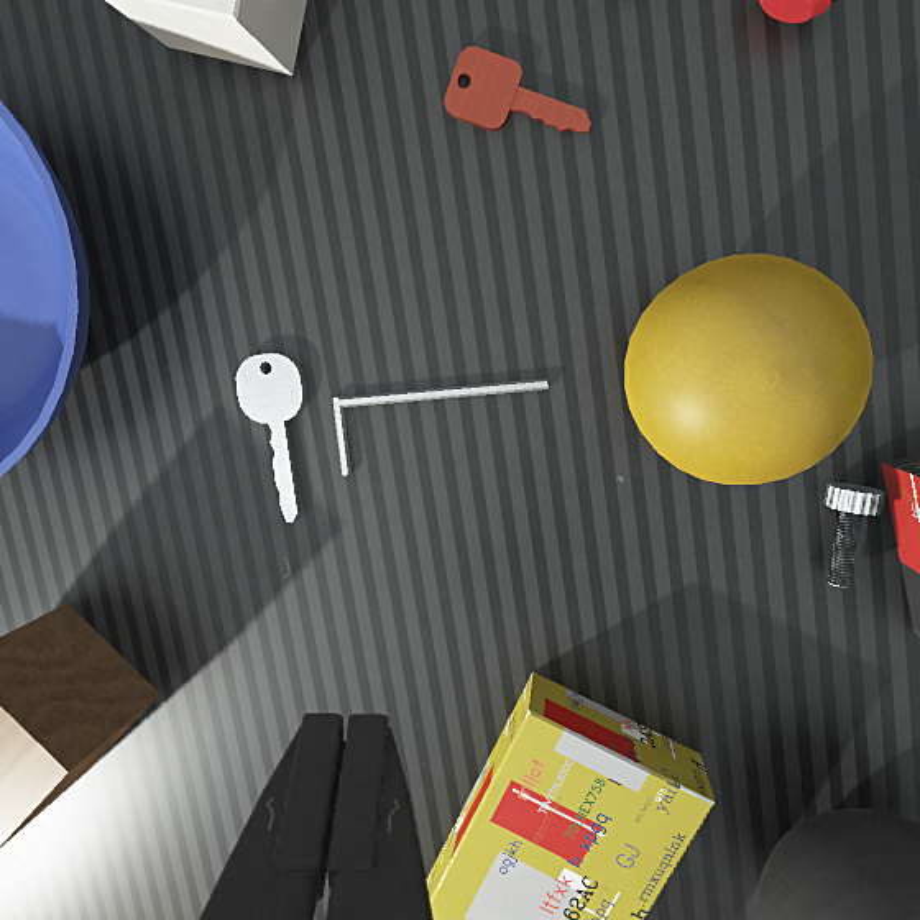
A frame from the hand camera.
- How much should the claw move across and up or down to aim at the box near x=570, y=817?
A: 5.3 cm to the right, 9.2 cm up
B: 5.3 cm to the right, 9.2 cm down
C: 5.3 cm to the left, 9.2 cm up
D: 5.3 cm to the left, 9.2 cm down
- B
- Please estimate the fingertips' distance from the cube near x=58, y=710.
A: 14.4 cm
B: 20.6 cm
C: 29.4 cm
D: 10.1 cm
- A
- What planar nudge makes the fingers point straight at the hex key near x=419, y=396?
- 0.9 cm to the right, 0.8 cm up.
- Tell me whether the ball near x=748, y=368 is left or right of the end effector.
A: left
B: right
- B
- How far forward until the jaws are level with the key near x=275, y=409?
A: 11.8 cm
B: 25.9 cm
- A
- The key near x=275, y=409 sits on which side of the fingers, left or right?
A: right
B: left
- B
